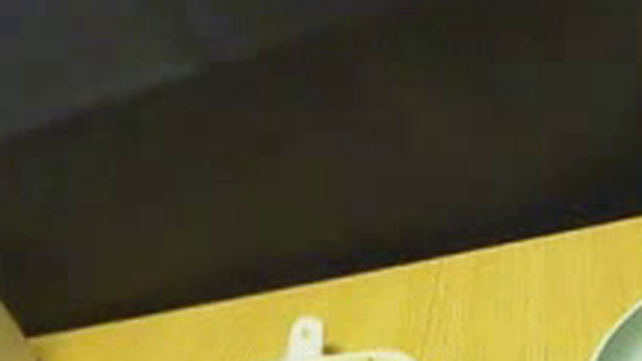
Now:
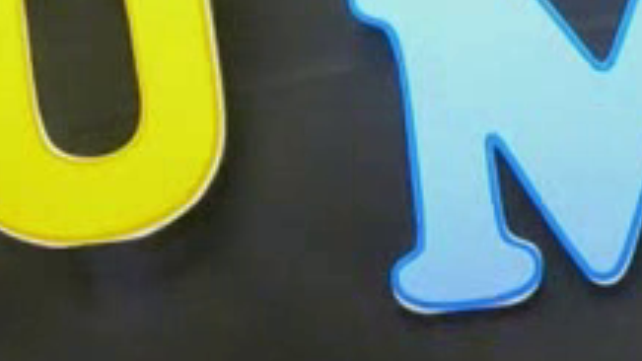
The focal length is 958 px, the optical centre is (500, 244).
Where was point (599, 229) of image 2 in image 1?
out of view
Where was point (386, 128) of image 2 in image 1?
out of view
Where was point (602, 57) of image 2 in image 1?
out of view
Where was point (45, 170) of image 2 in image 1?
out of view
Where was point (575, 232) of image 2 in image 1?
out of view
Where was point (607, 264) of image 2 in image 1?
out of view
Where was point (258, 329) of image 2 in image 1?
out of view
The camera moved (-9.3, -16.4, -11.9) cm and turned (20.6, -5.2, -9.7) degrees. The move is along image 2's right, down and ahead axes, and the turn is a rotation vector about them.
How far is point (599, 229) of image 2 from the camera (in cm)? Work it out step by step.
Match in image 1: out of view, so can't triangulate
Estimated depth ~ 69.4 cm
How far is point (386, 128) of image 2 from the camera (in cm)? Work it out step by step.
Match in image 1: out of view, so can't triangulate
Estimated depth ~ 71.9 cm
